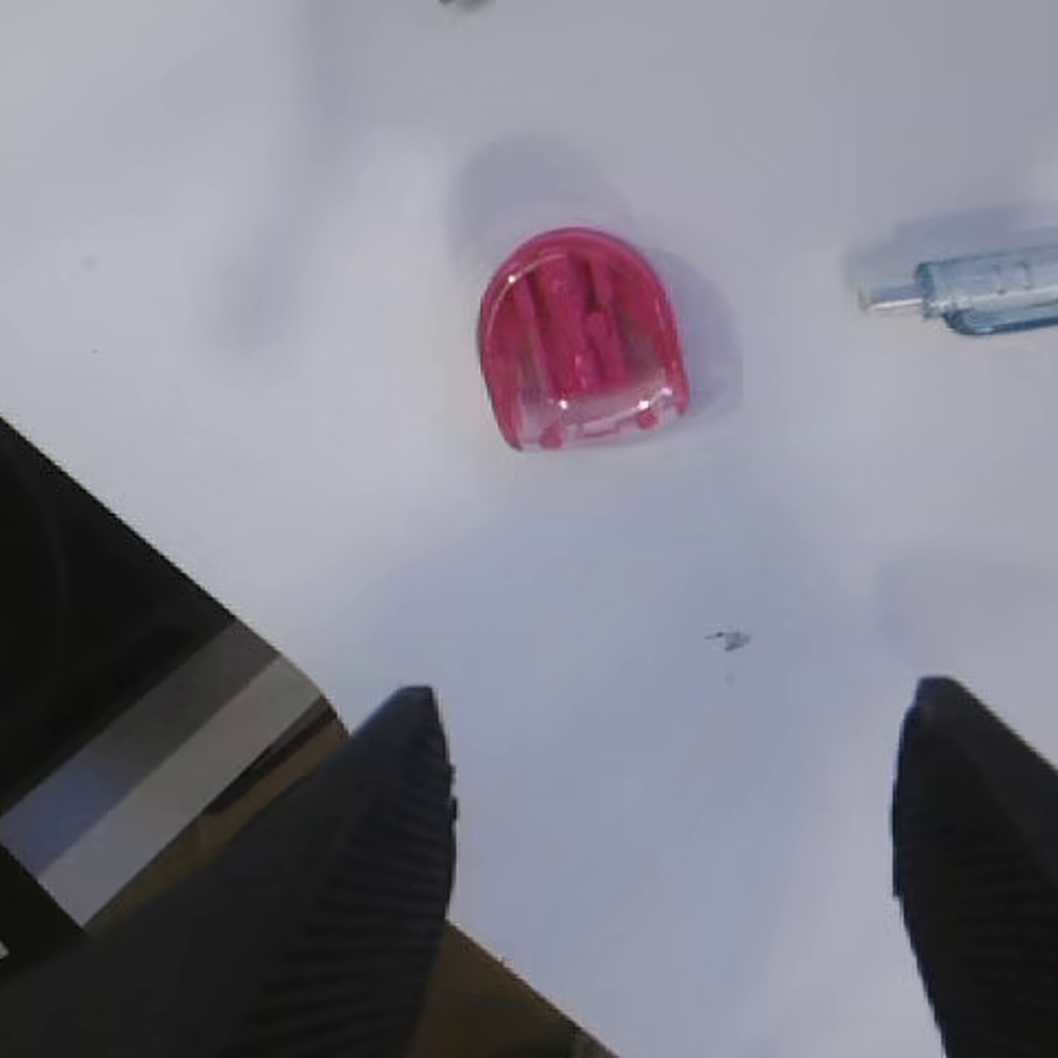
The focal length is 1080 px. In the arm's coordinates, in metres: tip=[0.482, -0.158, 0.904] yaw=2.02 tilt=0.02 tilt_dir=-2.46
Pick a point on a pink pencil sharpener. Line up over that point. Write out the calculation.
Pink pencil sharpener: at (580, 353)
Going straight down, the gripper lands at: (658, 430)
Gap right in the image ≈ -0.014 m
Gap up in the image ≈ 0.015 m
Image right, in the arm's axes = (cos(yaw), sin(yaw)) = (cos(2.02), sin(2.02)) = (-0.434, 0.901)
Image up, in the arm's axes = (-sin(yaw), cos(yaw)) = (-0.901, -0.434)
Move = gap right · image right + gap up · image up = -0.014 · (-0.434, 0.901) + 0.015 · (-0.901, -0.434) = (-0.007, -0.019) m
Target = tip + move = (0.482, -0.158) + (-0.007, -0.019) = (0.475, -0.177) m
Distance to move = √((-0.007)² + (-0.019)²) = 0.02025 m
Already lined up (within 0.02 m)? 0.02025 ≥ 0.02, so no
